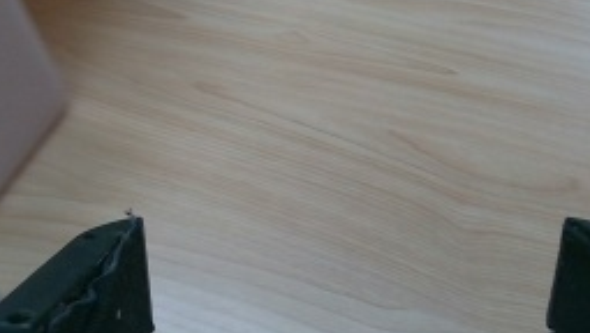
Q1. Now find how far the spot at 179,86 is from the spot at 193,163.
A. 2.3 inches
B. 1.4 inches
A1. A

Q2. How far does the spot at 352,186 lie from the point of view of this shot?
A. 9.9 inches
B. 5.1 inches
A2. A

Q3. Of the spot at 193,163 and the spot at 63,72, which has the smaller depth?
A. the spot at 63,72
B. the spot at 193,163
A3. B

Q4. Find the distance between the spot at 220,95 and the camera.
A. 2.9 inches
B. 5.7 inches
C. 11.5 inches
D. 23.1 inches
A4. C

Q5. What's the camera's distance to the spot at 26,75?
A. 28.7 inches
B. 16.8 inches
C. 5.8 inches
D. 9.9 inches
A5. D

